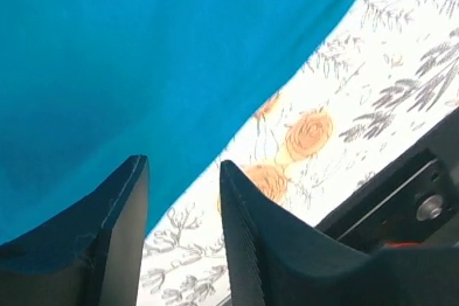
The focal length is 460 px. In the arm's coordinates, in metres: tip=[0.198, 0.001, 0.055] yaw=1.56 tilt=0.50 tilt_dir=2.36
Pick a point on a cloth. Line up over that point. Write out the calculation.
Cloth: at (55, 2)
Spot straight below the gripper: (143, 105)
Gap right in the image: about -0.028 m
Gap up in the image: about 0.046 m
Image right, in the arm's axes = (cos(yaw), sin(yaw)) = (cos(1.56), sin(1.56)) = (0.011, 1.000)
Image up, in the arm's axes = (-sin(yaw), cos(yaw)) = (-1.000, 0.011)
Move = gap right * image right + gap up * image up = -0.028 * (0.011, 1.000) + 0.046 * (-1.000, 0.011) = (-0.046, -0.027) m
Goal = tip + move = (0.198, 0.001) + (-0.046, -0.027) = (0.152, -0.026) m
Distance to move = sqrt((-0.046)^2 + (-0.027)^2) = 0.053 m
Lined up before the move (within 0.02 m)? 0.053 >= 0.02, so no
